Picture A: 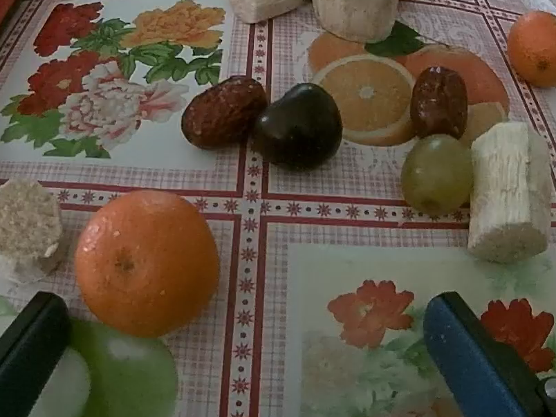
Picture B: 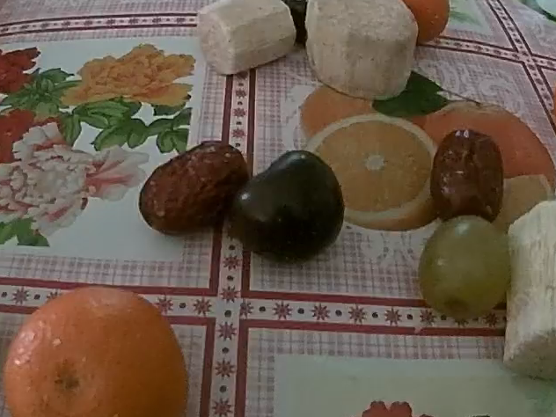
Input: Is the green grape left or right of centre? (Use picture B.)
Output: Right
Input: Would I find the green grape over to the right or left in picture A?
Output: Right
